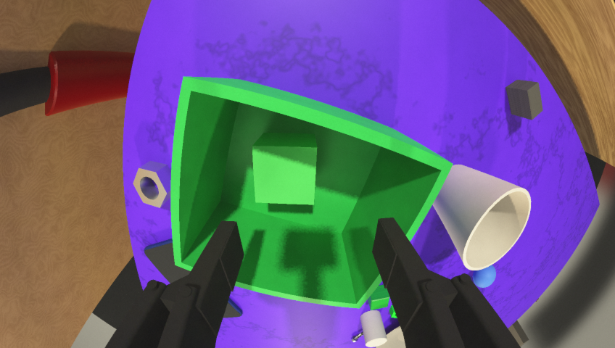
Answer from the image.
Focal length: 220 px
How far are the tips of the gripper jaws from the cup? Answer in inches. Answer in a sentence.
From the end effector fingertips to the cup it is 4.9 inches.
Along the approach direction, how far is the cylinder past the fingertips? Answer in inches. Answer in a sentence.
Projected onto the approach axis, the distance from the fingertips to the cylinder comes to 2.1 inches.
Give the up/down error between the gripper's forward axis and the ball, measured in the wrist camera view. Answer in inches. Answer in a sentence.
In the tool frame, the up-or-down offset from the tool line to the ball is 5.9 inches down.
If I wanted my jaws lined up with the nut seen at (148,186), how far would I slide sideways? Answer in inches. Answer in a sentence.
The side offset from the fingertips to the nut seen at (148,186) works out to 6.4 inches to the left.
